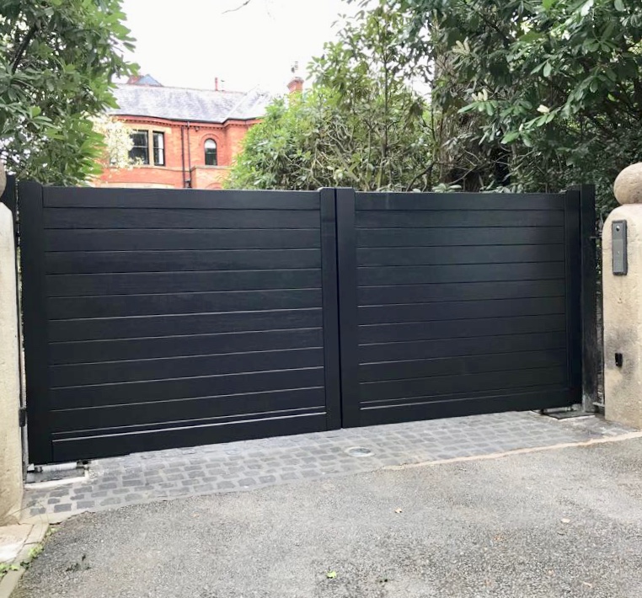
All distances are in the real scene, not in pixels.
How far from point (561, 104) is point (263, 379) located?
4761 millimetres

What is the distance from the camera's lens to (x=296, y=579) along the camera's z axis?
10.1 feet

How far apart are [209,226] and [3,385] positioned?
2014 millimetres

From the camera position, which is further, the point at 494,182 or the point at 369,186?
the point at 369,186

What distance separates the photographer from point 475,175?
9.74m

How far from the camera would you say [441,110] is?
9.47m

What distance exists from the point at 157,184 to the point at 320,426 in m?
27.7

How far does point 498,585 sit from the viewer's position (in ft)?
9.91

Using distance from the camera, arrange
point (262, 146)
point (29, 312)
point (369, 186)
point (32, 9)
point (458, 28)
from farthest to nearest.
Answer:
1. point (262, 146)
2. point (369, 186)
3. point (458, 28)
4. point (32, 9)
5. point (29, 312)

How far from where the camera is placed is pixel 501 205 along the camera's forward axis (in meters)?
5.97

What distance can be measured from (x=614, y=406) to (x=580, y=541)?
2730 millimetres

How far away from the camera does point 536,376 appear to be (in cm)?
614

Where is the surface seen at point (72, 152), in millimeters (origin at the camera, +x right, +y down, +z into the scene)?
(-2716, -1609, 6742)

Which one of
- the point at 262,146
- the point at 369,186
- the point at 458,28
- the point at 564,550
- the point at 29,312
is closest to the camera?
the point at 564,550

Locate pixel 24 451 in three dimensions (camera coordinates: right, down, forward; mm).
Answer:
(-2261, 1161, 4703)

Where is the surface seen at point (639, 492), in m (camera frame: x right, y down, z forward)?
(2.17, 1.31, 4.18)

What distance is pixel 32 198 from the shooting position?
4.64 m

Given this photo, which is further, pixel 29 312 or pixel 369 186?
pixel 369 186

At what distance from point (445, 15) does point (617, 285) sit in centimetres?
375

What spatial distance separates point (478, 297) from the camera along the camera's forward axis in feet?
19.5

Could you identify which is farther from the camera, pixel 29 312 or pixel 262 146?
pixel 262 146

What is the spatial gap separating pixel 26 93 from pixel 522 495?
5.94 m

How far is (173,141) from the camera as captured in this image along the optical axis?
32.3m
